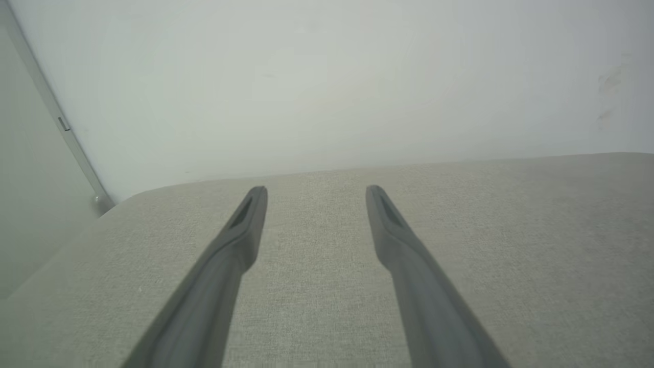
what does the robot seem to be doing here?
no clear task is visible, the gripper is just held open over a bare fabric-like surface.
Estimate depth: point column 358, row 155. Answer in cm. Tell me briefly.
About 67.4 centimetres from the camera.
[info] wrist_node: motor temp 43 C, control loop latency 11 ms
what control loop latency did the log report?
the log reported a control loop latency of 11 ms.
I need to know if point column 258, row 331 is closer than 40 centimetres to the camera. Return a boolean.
True
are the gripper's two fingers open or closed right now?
open, with a gap between them
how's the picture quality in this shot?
soft and hazy with low contrast
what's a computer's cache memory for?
it keeps frequently used data close to the processor so it can be fetched faster.
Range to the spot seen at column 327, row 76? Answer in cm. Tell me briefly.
Looks like 58.7 centimetres.
